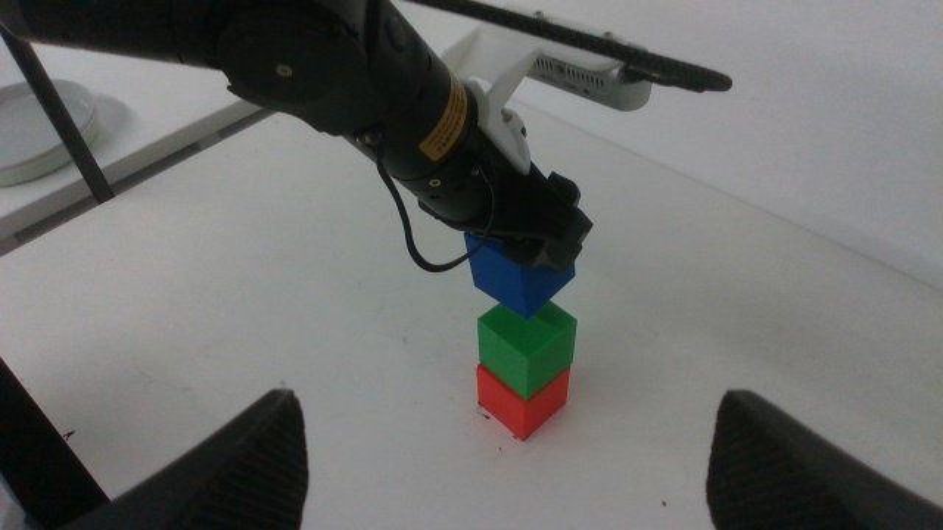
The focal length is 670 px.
which of the green cube and the thin dark pole @ [83, 153] does the camera see from farther away
Answer:
thin dark pole
Width of the green cube please. (Unit: centimetres)
Answer:
7.0
Measure the thin dark pole @ [83, 153] to the green cube @ [525, 345], straight line. (Unit: centimetres)
Answer:
50.1
